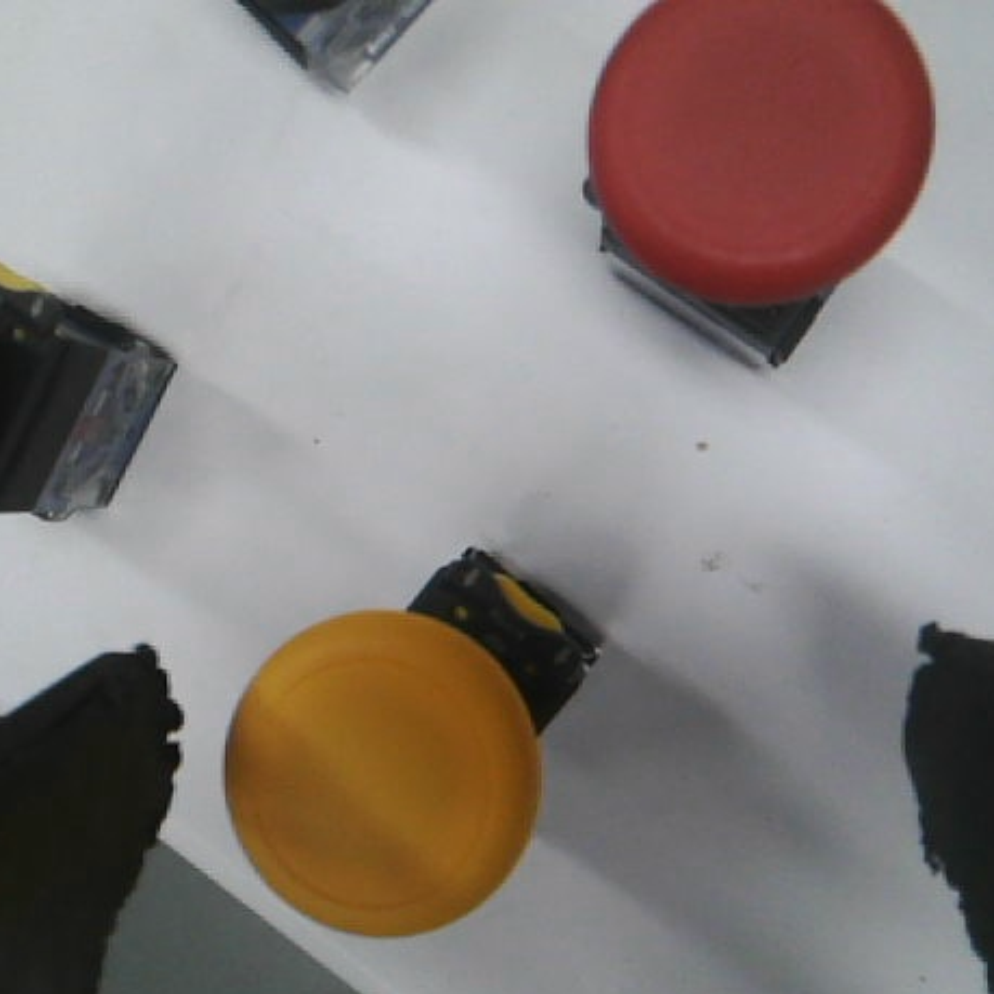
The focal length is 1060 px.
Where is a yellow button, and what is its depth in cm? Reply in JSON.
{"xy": [386, 756], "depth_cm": 12.4}
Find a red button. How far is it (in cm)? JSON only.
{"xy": [761, 128], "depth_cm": 11.9}
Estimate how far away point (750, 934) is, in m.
0.191
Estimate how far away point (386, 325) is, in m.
0.201
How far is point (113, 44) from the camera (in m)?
0.209
